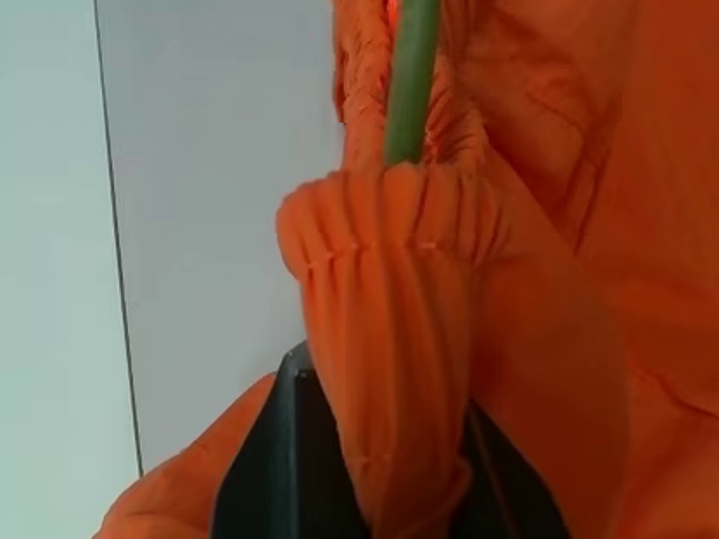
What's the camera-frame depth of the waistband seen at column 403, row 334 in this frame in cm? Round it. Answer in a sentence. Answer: That's 6 centimetres.
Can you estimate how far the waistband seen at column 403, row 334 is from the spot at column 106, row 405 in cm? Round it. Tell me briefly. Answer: roughly 28 centimetres
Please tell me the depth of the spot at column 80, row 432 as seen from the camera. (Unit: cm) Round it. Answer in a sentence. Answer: The depth is 31 centimetres.
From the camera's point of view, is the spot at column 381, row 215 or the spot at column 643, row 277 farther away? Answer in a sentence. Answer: It's the spot at column 643, row 277.
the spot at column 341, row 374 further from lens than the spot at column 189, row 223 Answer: No.
